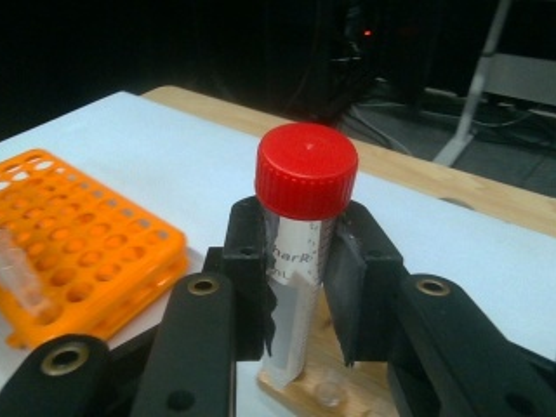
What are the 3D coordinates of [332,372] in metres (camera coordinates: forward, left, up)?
(0.206, -0.029, -0.089)

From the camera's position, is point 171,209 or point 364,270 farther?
point 171,209

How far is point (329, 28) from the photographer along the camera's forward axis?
1503 millimetres

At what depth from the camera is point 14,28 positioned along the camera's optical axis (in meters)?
0.975

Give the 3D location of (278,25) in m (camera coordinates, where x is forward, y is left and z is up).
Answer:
(1.478, -0.002, 0.719)

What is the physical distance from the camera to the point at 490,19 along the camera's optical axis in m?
1.787

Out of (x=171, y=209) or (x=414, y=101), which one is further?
(x=414, y=101)

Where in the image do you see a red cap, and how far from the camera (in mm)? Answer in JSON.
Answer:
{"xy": [306, 174], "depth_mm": 63}

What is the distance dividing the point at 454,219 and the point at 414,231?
47 millimetres

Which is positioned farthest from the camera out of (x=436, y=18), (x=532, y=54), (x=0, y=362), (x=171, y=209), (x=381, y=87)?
(x=381, y=87)

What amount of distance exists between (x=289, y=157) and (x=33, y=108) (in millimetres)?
1285

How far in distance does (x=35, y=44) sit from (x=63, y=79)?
126 millimetres

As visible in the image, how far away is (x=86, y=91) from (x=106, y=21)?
0.244 m

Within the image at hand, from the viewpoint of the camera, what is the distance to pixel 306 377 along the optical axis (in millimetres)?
236

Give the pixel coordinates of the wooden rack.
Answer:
(360, 383)

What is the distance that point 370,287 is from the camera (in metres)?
0.072

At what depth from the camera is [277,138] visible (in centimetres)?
6.8

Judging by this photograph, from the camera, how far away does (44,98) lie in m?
1.104

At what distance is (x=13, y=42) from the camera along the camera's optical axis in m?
0.981
